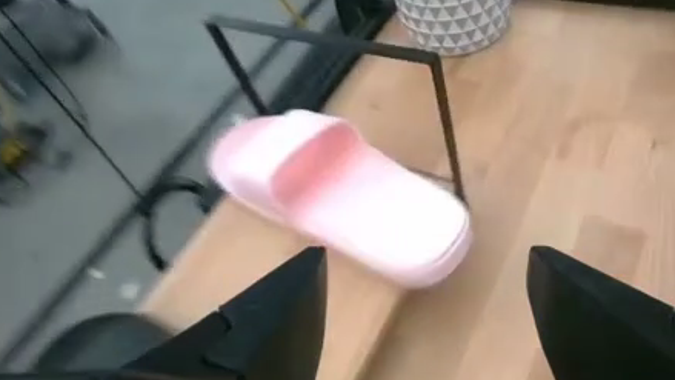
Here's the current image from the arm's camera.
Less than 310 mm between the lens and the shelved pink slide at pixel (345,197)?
No.
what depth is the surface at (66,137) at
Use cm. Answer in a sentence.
In camera coordinates, the surface at (66,137) has a depth of 221.4 cm.
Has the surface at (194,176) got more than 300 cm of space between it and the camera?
No.
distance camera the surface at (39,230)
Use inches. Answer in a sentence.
The estimated depth of the surface at (39,230) from the camera is 75.5 in.
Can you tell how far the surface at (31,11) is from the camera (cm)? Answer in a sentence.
The z-distance from the camera to the surface at (31,11) is 256.4 cm.
